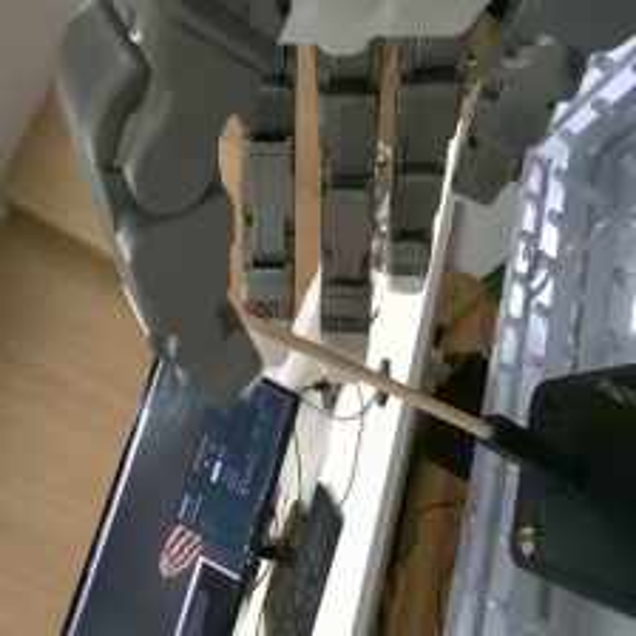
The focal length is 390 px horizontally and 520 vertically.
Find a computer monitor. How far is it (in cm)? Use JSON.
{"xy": [183, 523], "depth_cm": 82.2}
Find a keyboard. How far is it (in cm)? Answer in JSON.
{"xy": [293, 591], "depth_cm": 70.9}
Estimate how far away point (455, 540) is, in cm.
149.3
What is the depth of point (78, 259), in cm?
253.8
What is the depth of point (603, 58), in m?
0.25
